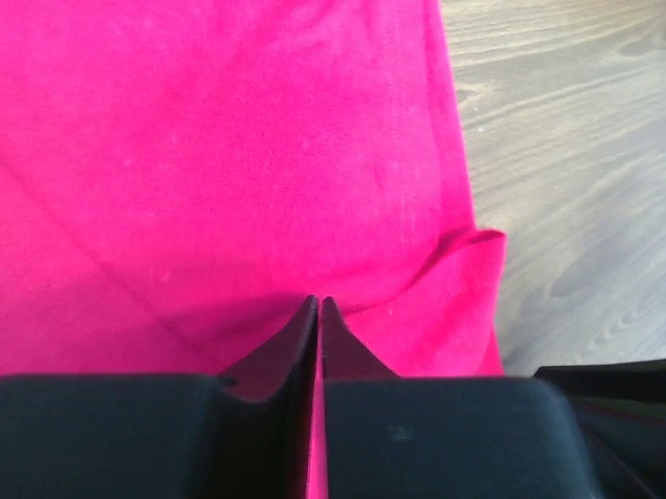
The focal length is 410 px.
> how far is the hand from the pink cloth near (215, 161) at the finger tips
(Unit: mm) Answer in JSON.
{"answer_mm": 62}
